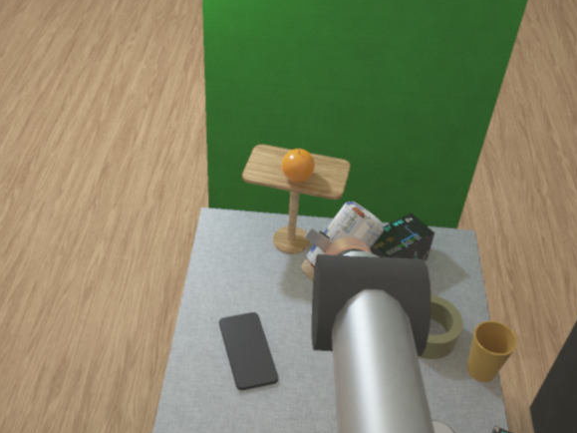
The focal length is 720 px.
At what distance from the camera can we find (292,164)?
1303 mm

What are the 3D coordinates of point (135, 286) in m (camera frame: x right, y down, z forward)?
(-0.481, 0.220, 2.246)

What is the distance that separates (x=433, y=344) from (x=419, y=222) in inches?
10.55

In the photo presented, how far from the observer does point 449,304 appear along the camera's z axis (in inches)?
52.86

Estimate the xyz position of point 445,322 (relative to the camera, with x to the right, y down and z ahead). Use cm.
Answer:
(28.9, 19.6, 135.3)

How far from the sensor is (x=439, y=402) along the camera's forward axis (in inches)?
49.17

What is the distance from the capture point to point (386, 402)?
2.015 ft

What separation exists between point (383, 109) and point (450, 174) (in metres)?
0.24

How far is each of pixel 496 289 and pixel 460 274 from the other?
0.93 metres

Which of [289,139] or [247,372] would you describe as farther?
[289,139]

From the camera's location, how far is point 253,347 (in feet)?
4.25

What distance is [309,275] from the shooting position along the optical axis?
3.358ft

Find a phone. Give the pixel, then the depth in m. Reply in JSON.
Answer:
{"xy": [248, 351], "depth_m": 1.289}

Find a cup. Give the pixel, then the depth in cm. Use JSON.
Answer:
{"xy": [492, 341], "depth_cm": 128.4}

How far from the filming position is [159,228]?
2432 mm

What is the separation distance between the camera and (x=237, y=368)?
49.68 inches

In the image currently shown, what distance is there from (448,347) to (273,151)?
486mm
